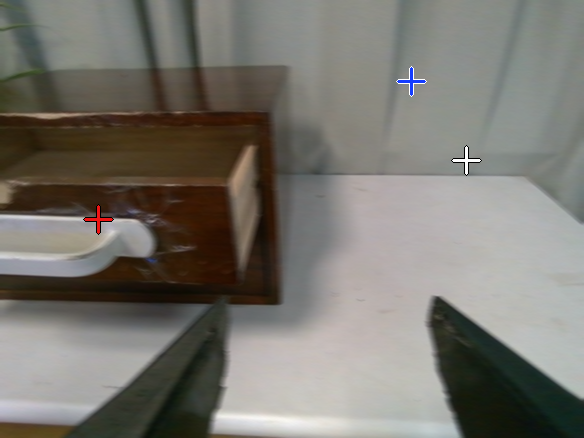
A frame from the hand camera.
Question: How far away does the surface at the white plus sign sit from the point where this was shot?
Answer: Approximately 65.6 cm

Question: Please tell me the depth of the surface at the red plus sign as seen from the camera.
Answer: Approximately 23.2 cm

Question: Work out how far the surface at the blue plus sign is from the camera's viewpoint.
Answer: Approximately 58.0 cm

